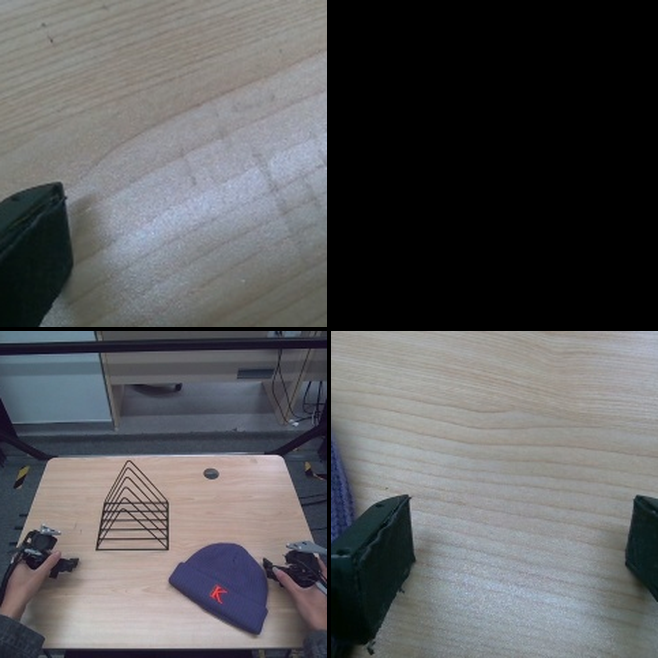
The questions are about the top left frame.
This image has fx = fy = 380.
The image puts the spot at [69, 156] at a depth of 108 mm.
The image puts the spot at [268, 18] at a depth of 112 mm.
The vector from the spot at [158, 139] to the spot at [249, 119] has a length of 26 mm.
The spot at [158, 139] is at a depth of 106 mm.
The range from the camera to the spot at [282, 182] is 98 mm.
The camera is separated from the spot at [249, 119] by 104 mm.
